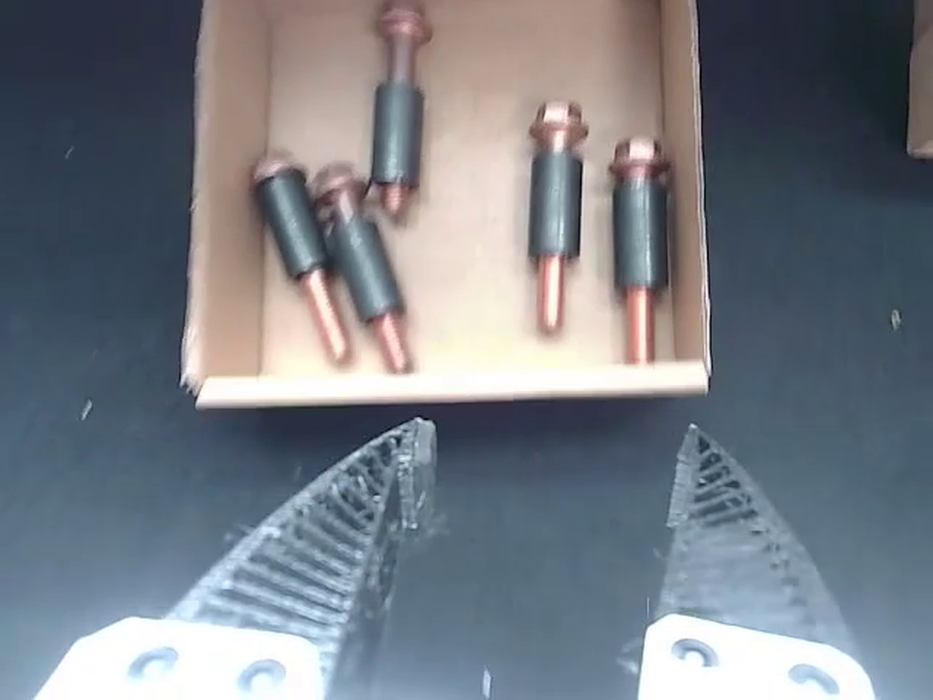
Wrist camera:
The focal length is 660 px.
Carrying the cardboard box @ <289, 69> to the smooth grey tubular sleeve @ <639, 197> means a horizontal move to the right in the frame.
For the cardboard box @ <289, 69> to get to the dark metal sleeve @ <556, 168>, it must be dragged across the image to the right.
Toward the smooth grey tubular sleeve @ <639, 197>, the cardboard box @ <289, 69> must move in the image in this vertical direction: down.
